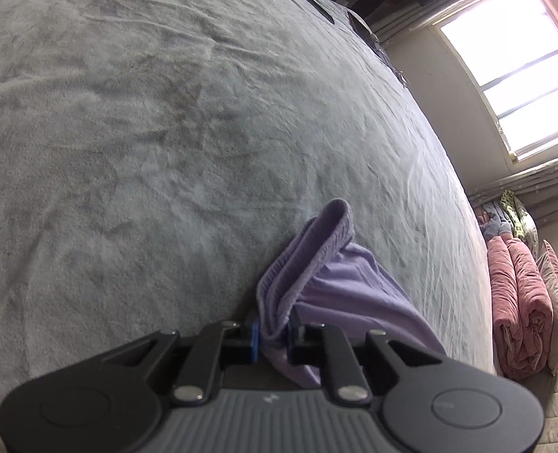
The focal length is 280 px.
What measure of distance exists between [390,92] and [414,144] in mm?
233

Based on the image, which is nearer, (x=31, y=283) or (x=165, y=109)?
(x=31, y=283)

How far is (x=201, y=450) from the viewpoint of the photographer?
39 mm

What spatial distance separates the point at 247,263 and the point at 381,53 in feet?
4.458

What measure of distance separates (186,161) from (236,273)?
76 millimetres

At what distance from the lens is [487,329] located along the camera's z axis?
74.6 centimetres

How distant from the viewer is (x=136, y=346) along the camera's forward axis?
76mm

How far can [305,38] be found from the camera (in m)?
0.418

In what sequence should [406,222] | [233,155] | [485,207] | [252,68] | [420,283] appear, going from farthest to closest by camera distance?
[485,207]
[406,222]
[420,283]
[252,68]
[233,155]

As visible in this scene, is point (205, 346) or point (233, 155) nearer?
point (205, 346)

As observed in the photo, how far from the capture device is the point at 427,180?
1.999 feet

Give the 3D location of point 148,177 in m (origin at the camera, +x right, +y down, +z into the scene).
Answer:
(-0.072, -0.028, 0.142)

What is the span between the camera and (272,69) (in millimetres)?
282

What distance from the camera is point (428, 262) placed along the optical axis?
40.0cm

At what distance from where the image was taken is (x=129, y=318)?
10.8 cm

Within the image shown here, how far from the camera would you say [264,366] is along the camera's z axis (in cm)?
14.0

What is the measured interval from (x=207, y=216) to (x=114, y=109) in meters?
0.091

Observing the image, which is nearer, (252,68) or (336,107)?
(252,68)

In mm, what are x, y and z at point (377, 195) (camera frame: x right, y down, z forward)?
(123, -40, 336)

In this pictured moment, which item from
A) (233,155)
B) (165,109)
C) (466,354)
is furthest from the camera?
(466,354)

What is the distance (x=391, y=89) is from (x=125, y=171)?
93.5 cm

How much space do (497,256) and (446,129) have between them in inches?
53.66

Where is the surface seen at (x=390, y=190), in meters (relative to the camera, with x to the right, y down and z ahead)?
(0.158, -0.052, 0.373)
